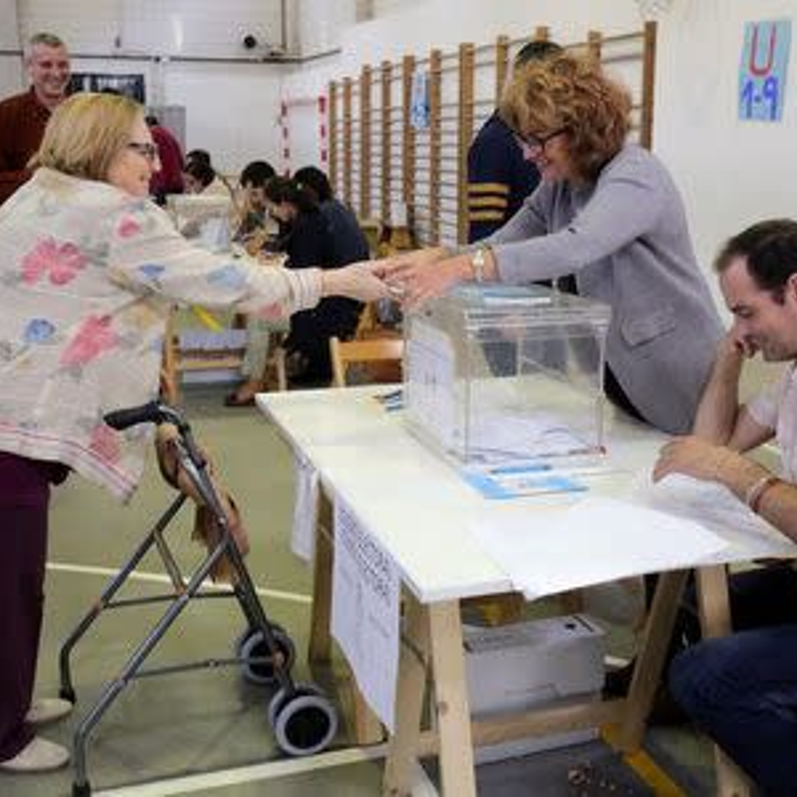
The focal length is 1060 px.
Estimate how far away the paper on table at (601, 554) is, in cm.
156.3
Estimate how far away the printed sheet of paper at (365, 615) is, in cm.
173.4
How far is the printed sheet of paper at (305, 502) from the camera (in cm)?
231.2
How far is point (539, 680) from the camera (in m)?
2.160
